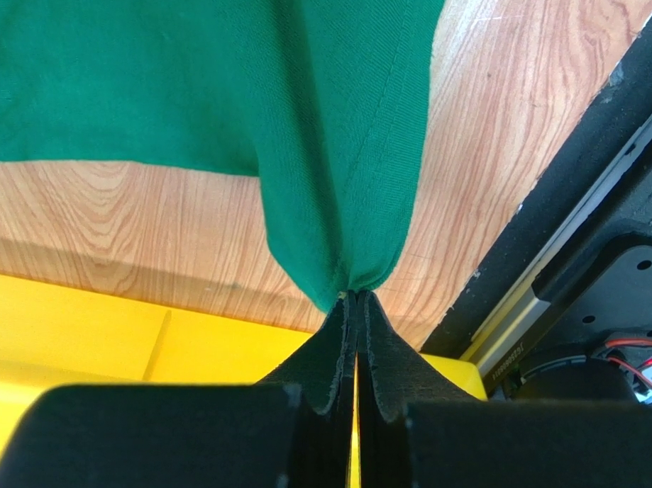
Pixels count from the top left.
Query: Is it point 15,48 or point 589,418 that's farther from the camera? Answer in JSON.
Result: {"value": "point 15,48"}
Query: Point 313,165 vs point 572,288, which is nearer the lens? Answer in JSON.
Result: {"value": "point 313,165"}
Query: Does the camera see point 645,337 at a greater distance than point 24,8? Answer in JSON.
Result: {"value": true}
